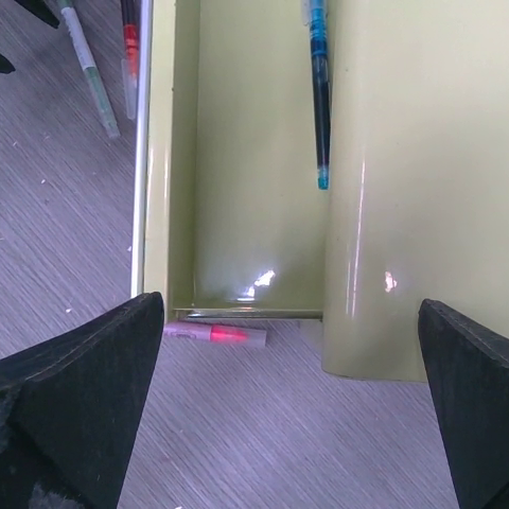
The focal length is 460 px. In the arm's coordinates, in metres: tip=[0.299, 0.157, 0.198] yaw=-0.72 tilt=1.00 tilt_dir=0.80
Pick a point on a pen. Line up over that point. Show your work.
Pen: pixel (83, 50)
Spot straight below the gripper: (276, 309)
Error right in the picture: about -0.139 m
Error up in the picture: about 0.188 m
Picture right, in the arm's axes = (cos(yaw), sin(yaw)) = (cos(-0.72), sin(-0.72)) = (0.752, -0.659)
Picture up, in the arm's axes = (-sin(yaw), cos(yaw)) = (0.659, 0.752)
Move = error right * picture right + error up * picture up = -0.139 * (0.752, -0.659) + 0.188 * (0.659, 0.752) = (0.019, 0.233) m
Target = tip + move = (0.299, 0.157) + (0.019, 0.233) = (0.318, 0.390) m
Length of the move = sqrt(0.019^2 + 0.233^2) = 0.234 m
Lined up before the move (within 0.02 m)? 0.234 >= 0.02, so no
